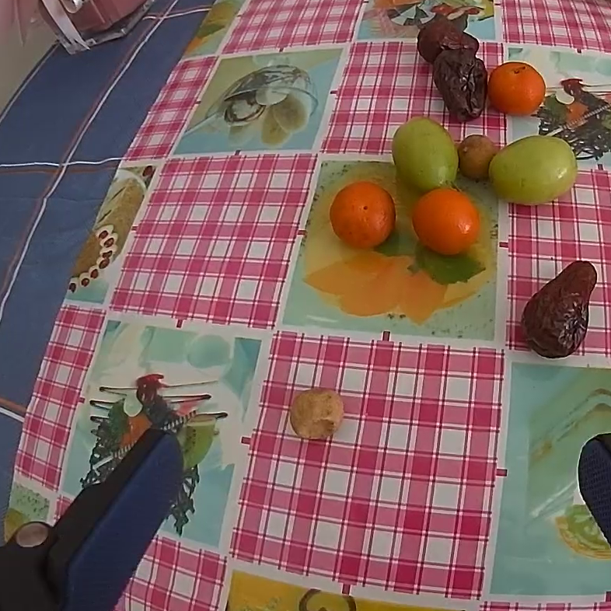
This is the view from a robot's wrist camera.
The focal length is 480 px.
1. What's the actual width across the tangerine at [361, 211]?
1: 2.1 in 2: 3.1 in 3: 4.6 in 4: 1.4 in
4
